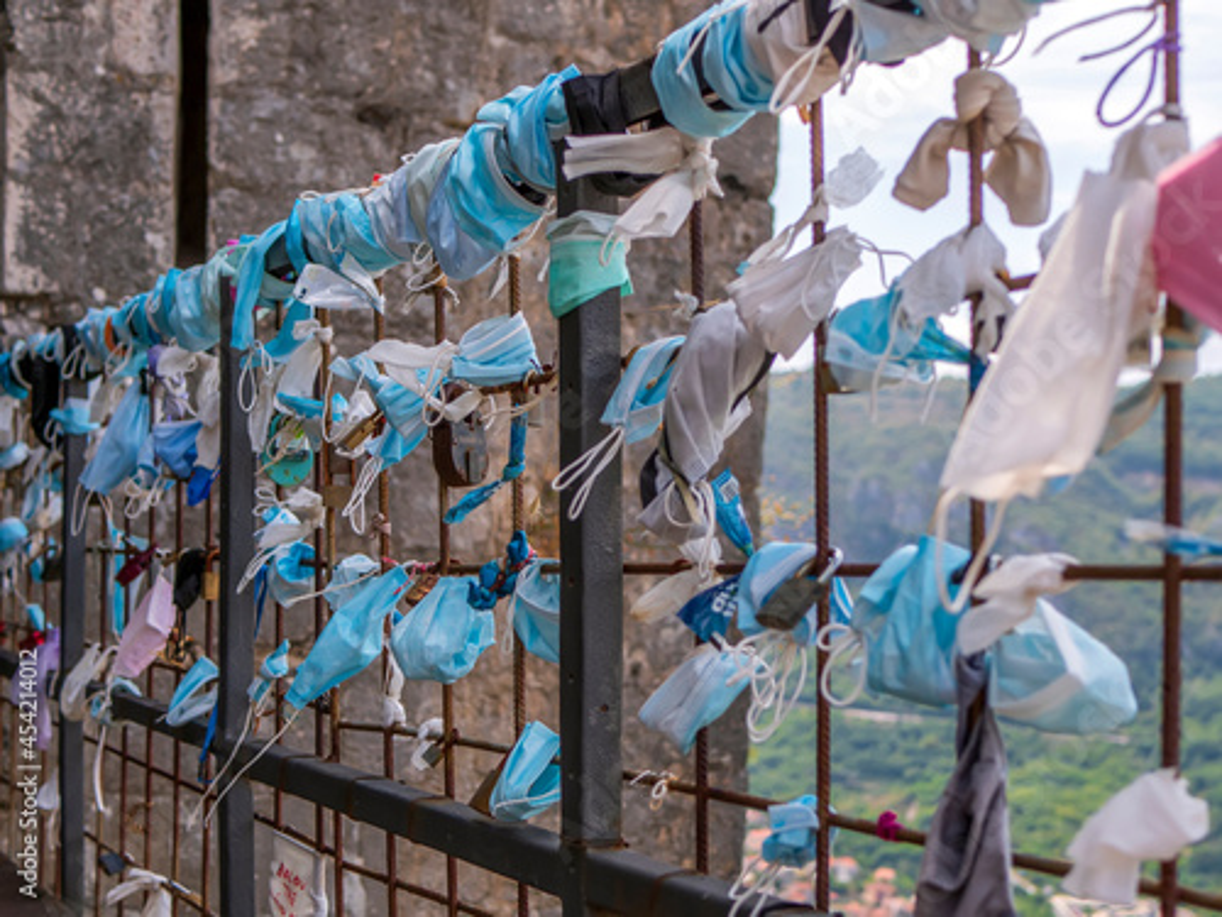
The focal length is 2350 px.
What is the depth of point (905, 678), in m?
1.123
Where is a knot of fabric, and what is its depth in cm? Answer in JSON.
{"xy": [998, 138], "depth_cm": 113.1}
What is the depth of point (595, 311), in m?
1.383
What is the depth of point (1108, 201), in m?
1.012
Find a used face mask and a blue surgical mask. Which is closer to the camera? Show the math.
Used face mask: pixel (1064, 338), depth ≈ 100.6 cm
Blue surgical mask: pixel (626, 416), depth ≈ 133.3 cm
Compare the depths: 100.6 < 133.3
Answer: used face mask
